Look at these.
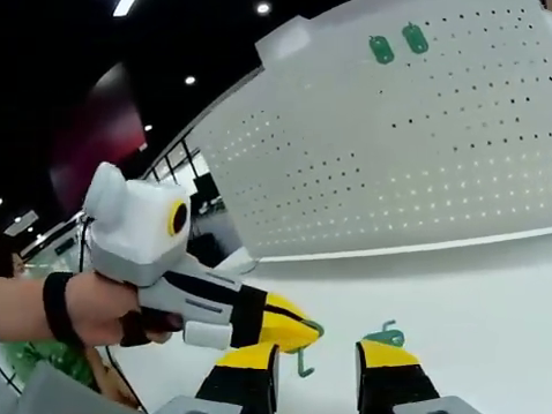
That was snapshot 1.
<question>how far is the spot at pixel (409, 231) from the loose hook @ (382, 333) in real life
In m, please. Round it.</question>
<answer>0.20</answer>
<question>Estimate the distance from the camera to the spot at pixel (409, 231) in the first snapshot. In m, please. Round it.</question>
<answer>0.34</answer>
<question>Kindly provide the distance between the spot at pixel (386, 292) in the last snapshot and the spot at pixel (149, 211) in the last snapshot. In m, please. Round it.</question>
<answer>0.30</answer>
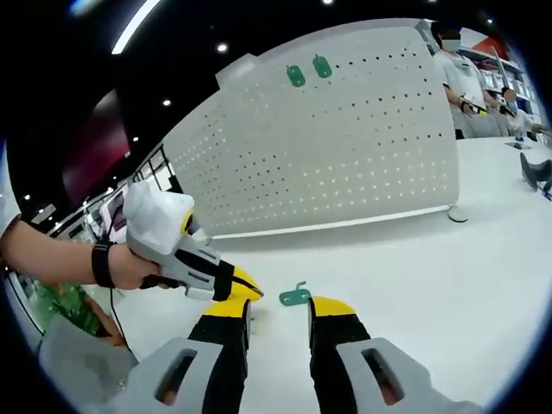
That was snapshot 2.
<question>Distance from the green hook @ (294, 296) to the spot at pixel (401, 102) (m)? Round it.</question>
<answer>0.36</answer>
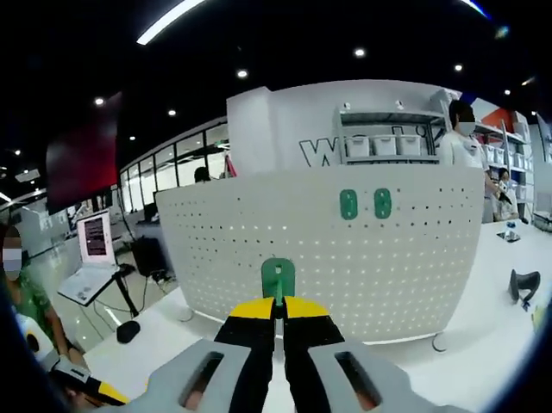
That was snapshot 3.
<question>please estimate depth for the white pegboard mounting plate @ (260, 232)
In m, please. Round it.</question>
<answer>0.31</answer>
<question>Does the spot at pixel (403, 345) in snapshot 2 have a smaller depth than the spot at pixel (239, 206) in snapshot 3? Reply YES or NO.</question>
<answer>YES</answer>
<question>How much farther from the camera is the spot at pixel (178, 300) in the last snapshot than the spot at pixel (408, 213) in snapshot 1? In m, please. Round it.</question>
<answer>0.18</answer>
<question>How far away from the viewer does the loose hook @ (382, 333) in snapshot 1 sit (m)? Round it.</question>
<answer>0.20</answer>
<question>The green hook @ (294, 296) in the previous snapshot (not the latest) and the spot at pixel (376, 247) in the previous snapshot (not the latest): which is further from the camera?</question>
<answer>spot at pixel (376, 247) in the previous snapshot (not the latest)</answer>
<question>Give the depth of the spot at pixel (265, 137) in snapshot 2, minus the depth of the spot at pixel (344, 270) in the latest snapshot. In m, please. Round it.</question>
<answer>0.07</answer>
